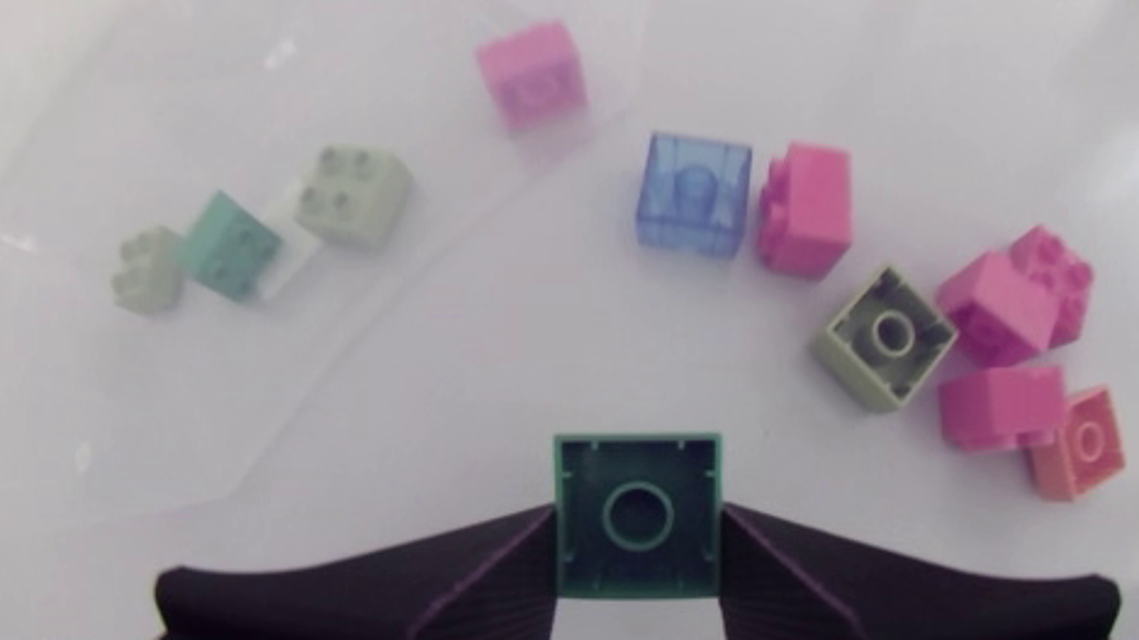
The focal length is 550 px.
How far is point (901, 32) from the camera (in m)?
0.19
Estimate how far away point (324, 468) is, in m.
0.17
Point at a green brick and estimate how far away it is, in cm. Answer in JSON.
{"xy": [636, 480], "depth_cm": 10.4}
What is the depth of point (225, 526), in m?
0.16
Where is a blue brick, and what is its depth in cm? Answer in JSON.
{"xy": [699, 169], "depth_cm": 15.6}
